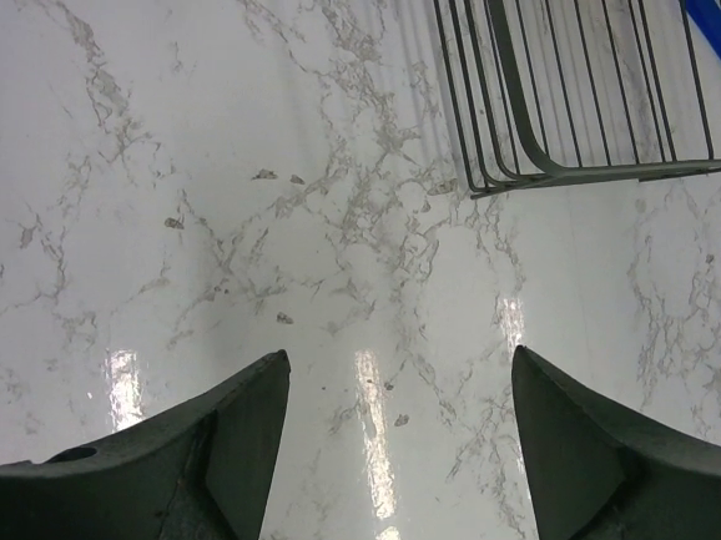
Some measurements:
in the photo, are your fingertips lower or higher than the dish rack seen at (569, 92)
lower
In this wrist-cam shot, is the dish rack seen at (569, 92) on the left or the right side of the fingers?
right
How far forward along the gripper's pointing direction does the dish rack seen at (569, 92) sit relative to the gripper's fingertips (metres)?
0.313 metres
